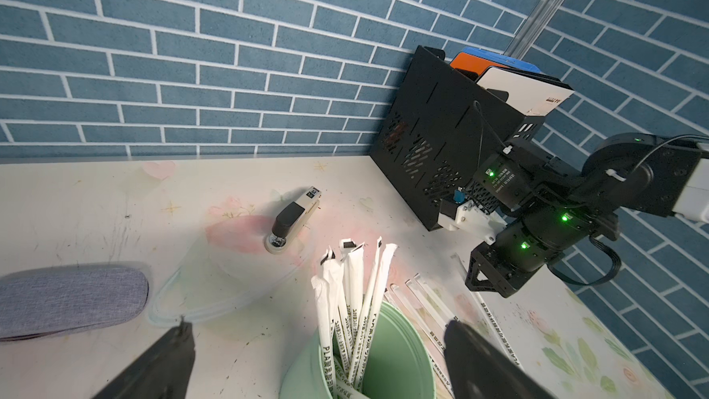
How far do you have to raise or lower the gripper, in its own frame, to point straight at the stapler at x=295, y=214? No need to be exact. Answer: down by 16 cm
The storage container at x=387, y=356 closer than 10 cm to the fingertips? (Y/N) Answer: N
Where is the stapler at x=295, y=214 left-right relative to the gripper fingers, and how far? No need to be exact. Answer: left by 4 cm
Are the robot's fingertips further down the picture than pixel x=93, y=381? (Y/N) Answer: N
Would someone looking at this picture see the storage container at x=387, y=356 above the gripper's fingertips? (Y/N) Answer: N
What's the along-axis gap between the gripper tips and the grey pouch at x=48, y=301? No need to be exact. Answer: approximately 14 cm
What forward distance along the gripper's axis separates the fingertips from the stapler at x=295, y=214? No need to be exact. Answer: approximately 30 cm
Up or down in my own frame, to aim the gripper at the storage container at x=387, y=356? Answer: down
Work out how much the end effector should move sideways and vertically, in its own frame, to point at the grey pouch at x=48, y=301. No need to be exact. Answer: left by 29 cm; down by 15 cm
